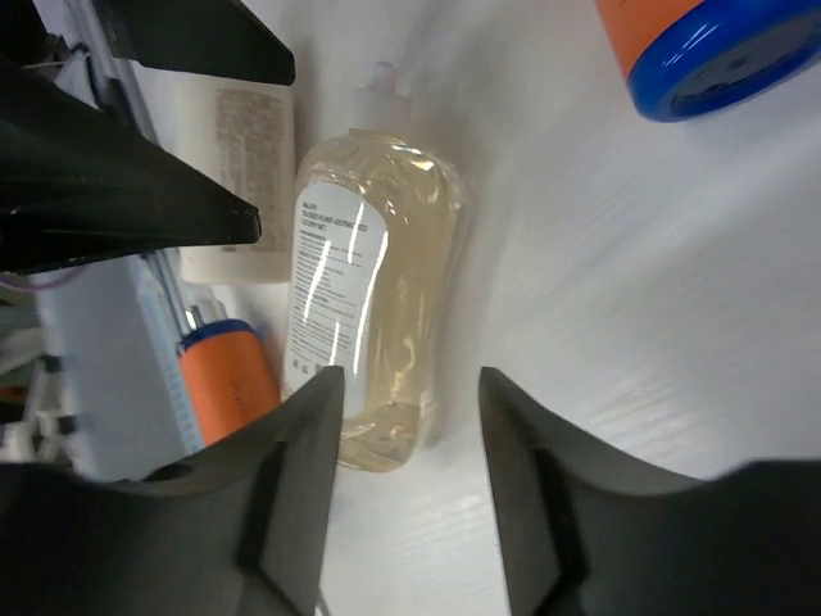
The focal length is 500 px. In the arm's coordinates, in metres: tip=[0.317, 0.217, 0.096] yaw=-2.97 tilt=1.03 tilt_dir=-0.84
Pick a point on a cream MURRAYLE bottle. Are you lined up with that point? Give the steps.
Cream MURRAYLE bottle: pixel (380, 204)
Spot straight below the gripper: (549, 347)
Gap right in the image ≈ -0.056 m
Gap up in the image ≈ 0.063 m
Image right, in the arm's axes = (cos(yaw), sin(yaw)) = (cos(-2.97), sin(-2.97)) = (-0.985, -0.171)
Image up, in the arm's axes = (-sin(yaw), cos(yaw)) = (0.171, -0.985)
Move = gap right × image right + gap up × image up = -0.056 × (-0.985, -0.171) + 0.063 × (0.171, -0.985) = (0.066, -0.052) m
Goal = tip + move = (0.317, 0.217) + (0.066, -0.052) = (0.383, 0.165) m
Distance to move = √(0.066² + (-0.052)²) = 0.084 m
Lined up (within 0.02 m)? 0.084 ≥ 0.02, so no
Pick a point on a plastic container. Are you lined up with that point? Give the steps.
Plastic container: pixel (694, 57)
Spot straight below the gripper: (549, 347)
Gap right in the image ≈ 0.068 m
Gap up in the image ≈ 0.086 m
Image right, in the arm's axes = (cos(yaw), sin(yaw)) = (cos(-2.97), sin(-2.97)) = (-0.985, -0.171)
Image up, in the arm's axes = (-sin(yaw), cos(yaw)) = (0.171, -0.985)
Move = gap right × image right + gap up × image up = 0.068 × (-0.985, -0.171) + 0.086 × (0.171, -0.985) = (-0.052, -0.096) m
Goal = tip + move = (0.317, 0.217) + (-0.052, -0.096) = (0.265, 0.121) m
Distance to move = √((-0.052)² + (-0.096)²) = 0.109 m
Lined up (within 0.02 m)? 0.109 ≥ 0.02, so no
